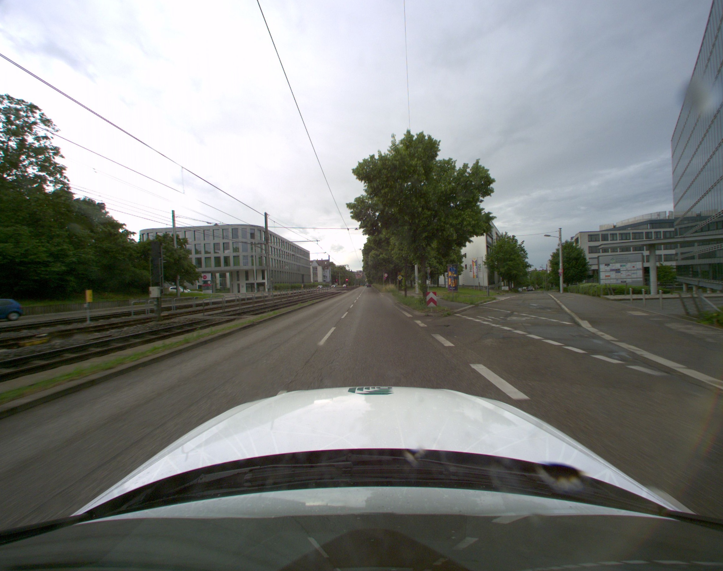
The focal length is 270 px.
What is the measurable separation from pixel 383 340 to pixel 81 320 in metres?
17.1

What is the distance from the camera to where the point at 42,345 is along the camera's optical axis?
26.3 feet

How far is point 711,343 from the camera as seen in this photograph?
6.13 m

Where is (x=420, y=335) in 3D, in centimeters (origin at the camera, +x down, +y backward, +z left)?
(148, -788, -156)

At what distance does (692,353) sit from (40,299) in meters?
37.7

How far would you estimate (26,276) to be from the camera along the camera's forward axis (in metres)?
21.2

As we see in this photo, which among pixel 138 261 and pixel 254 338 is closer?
pixel 254 338

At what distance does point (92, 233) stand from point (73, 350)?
34.9m

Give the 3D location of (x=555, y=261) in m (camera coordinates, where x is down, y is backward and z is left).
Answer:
(-4.60, -55.72, -38.87)

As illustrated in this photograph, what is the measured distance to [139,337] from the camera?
9936 mm

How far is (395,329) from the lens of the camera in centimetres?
895

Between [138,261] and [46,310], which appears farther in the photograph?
[138,261]

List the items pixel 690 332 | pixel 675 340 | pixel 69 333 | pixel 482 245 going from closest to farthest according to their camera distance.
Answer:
pixel 675 340, pixel 690 332, pixel 69 333, pixel 482 245

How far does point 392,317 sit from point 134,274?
31.6 m

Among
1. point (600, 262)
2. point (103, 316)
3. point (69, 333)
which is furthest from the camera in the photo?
point (600, 262)

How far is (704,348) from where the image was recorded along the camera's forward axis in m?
5.81

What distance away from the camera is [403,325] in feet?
31.9

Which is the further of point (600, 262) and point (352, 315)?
point (600, 262)

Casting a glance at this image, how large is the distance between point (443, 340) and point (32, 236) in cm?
3863

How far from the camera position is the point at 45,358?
704 centimetres

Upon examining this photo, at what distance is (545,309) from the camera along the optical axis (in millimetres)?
15760

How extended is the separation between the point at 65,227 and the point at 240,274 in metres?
47.7

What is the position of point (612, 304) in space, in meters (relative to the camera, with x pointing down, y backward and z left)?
(1.16, -15.57, -14.14)
